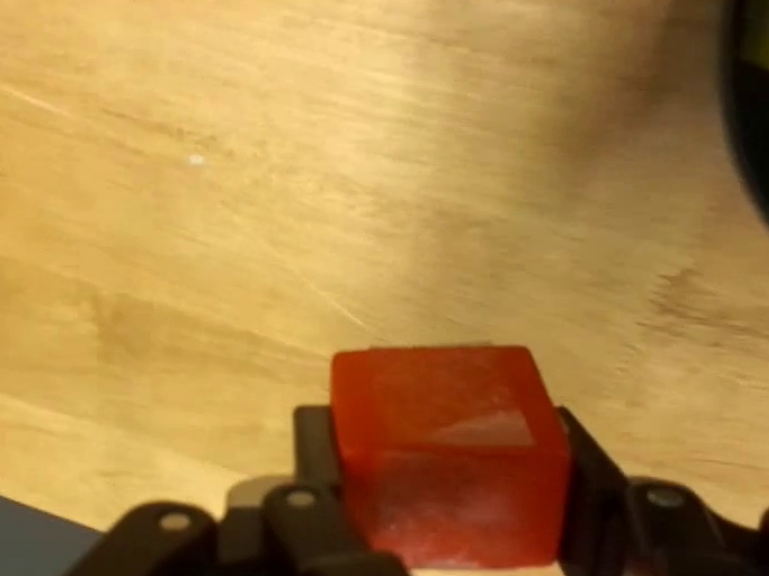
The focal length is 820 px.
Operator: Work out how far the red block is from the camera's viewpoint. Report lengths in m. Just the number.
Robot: 0.137
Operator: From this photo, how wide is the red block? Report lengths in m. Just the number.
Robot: 0.040
